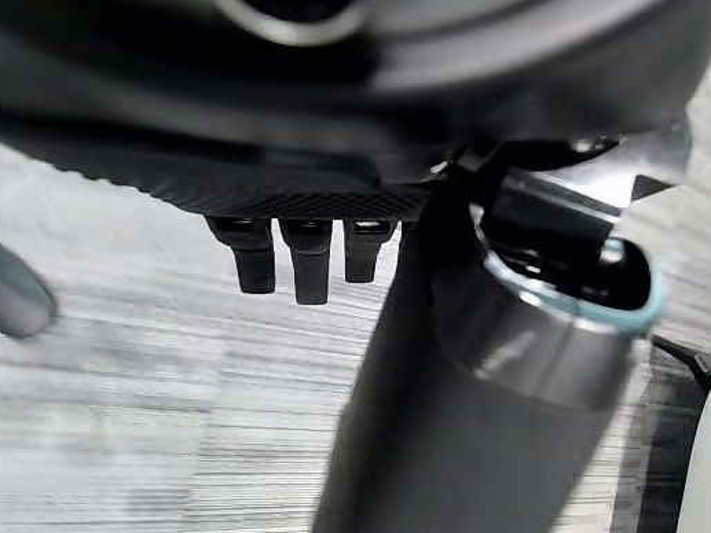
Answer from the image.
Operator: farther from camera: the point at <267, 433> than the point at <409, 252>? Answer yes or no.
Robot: yes
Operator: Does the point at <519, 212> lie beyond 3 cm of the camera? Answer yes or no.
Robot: yes
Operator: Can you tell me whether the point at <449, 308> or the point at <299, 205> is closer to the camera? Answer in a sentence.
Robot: The point at <449, 308> is closer.
